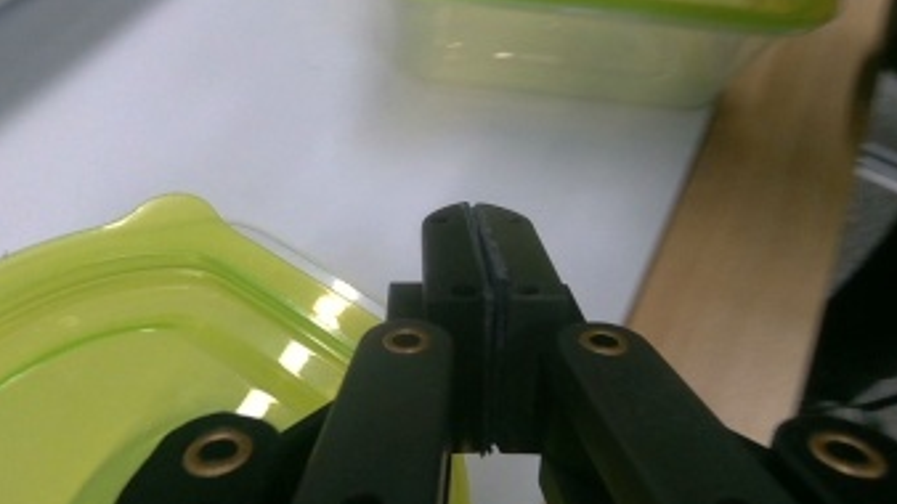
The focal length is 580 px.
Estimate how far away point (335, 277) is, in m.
0.174
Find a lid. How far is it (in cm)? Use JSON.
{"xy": [149, 324], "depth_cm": 16.3}
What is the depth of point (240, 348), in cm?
16.2
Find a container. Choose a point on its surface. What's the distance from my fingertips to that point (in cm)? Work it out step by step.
Where the fingertips would meet: pixel (484, 278), depth ≈ 11.2 cm
Container: pixel (624, 35), depth ≈ 20.1 cm
Forward = object depth − fingertip depth = 20.1 − 11.2 = 8.9 cm
Right of the fingertips ≈ 5.8 cm
Down from the fingertips ≈ -8.4 cm
Distance = √(forward² + right² + down²) = √(8.9² + 5.8² + (-8.4)²) = 13.5 cm
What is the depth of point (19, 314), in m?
0.152
